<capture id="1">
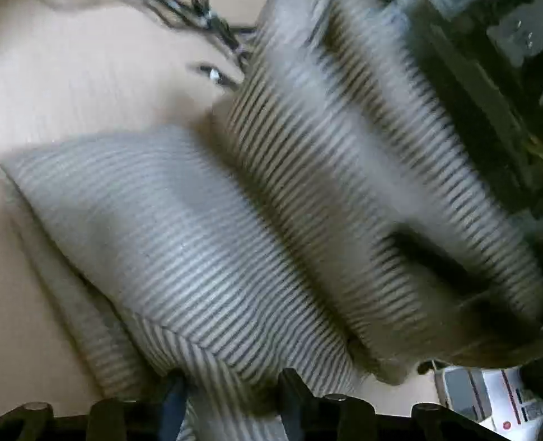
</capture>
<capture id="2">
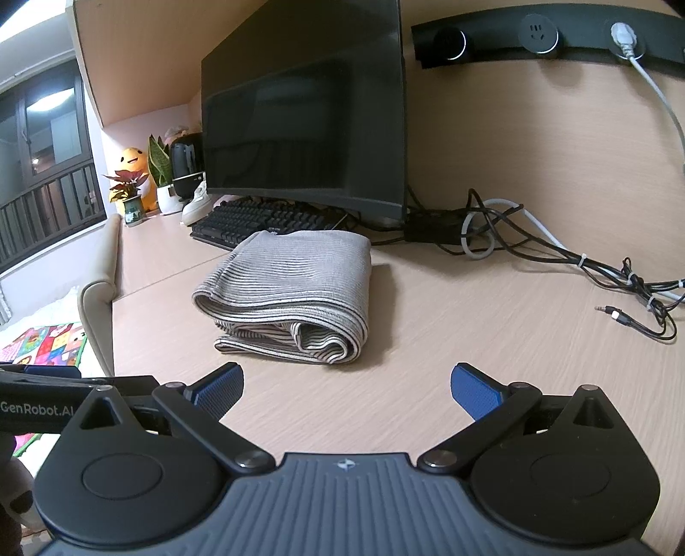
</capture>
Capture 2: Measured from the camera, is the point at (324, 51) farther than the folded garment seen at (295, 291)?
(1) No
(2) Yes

(2) Yes

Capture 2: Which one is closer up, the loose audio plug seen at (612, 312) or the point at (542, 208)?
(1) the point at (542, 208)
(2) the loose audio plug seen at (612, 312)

(2) the loose audio plug seen at (612, 312)

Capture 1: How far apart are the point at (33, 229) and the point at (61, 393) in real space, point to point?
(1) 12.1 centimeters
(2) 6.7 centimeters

(2) 6.7 centimeters

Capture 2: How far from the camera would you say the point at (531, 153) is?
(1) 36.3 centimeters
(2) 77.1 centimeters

(1) 36.3 centimeters

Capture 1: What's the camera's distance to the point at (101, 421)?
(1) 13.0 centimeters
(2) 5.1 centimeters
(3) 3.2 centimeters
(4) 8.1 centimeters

(4) 8.1 centimeters

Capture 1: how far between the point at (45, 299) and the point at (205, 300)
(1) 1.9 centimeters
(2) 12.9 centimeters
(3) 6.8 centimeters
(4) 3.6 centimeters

(3) 6.8 centimeters

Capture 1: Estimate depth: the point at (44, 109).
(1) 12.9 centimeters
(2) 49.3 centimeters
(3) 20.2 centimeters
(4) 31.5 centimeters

(3) 20.2 centimeters

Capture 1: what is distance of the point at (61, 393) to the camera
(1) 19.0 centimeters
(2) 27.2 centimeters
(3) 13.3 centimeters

(3) 13.3 centimeters

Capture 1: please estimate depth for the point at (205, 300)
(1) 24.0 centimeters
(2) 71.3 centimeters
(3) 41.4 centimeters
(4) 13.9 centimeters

(4) 13.9 centimeters

